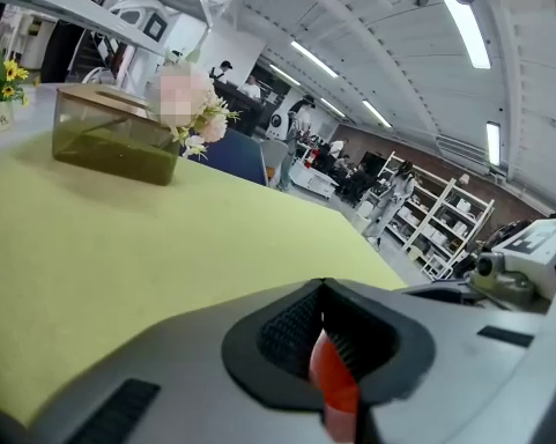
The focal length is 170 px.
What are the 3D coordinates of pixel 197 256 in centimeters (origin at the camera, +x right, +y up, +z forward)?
(-9.7, -4.2, 21.0)

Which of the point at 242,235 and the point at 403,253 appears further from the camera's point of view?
the point at 403,253

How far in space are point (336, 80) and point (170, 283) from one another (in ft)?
16.978

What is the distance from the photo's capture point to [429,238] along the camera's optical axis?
9.599 feet

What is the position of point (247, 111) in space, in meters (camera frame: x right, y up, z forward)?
(-0.187, 0.593, 0.855)

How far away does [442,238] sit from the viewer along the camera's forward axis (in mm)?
2693

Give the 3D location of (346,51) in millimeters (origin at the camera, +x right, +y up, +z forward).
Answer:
(1154, 3257, 2228)

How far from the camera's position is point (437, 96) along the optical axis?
1.720 m

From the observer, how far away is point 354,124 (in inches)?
184.73

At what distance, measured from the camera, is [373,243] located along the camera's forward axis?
287.6 centimetres

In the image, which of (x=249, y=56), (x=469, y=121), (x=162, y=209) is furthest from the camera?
(x=249, y=56)

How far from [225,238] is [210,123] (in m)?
0.172

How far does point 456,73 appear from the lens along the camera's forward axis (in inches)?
40.47

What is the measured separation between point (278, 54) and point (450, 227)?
645.9cm

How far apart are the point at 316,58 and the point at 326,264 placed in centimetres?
396.7

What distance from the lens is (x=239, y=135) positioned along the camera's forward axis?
67.6 cm

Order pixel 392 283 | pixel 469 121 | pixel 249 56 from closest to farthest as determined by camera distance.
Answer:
1. pixel 392 283
2. pixel 469 121
3. pixel 249 56

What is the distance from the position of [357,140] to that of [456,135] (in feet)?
9.598

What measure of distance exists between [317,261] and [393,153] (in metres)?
5.177

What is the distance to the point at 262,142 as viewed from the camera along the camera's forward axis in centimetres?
140.3

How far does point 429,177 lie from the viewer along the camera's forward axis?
3169mm

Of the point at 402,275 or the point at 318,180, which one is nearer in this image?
the point at 402,275

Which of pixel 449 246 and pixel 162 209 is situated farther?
pixel 449 246
